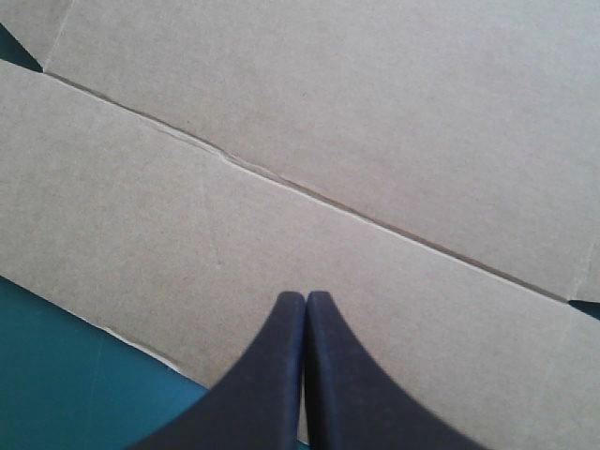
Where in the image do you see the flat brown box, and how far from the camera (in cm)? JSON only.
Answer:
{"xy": [328, 112], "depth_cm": 25.9}

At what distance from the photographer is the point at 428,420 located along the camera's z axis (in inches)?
2.65

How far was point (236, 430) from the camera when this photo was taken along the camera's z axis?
0.205ft

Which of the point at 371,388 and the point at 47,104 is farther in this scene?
the point at 47,104

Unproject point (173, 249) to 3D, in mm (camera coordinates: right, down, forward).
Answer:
(-63, 23, 232)

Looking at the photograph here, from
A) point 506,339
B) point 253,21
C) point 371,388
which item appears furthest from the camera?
point 253,21

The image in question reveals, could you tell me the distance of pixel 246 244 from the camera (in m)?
0.232

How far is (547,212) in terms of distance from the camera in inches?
9.15

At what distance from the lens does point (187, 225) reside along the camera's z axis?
237mm

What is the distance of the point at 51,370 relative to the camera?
0.215m

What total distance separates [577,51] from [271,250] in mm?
210

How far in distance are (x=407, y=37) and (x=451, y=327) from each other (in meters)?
0.169

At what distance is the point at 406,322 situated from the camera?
8.45 inches

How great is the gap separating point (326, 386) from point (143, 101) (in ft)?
0.752

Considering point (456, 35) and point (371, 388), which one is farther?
point (456, 35)

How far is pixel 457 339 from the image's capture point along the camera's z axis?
211 millimetres

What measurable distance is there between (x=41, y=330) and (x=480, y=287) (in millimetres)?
209

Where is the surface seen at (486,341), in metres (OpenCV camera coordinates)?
(0.084, 0.062, 0.210)
